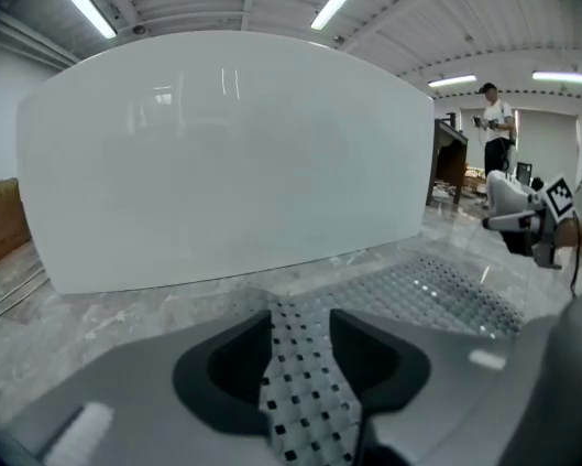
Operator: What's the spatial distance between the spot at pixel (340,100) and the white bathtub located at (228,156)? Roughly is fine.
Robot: Approx. 287mm.
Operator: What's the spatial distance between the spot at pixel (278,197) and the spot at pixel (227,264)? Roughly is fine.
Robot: Approx. 197mm.
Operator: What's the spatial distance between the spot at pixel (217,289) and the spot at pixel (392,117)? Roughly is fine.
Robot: Approx. 640mm.
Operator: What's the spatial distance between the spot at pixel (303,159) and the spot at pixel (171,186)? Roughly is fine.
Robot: Approx. 278mm.
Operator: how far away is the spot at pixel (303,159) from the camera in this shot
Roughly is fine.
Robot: Approx. 344mm.
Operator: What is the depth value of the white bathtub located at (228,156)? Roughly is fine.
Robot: Approx. 297mm.
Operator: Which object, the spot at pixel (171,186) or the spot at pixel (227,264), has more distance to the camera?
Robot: The spot at pixel (227,264).
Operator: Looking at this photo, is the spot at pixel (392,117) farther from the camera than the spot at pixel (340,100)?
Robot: Yes.
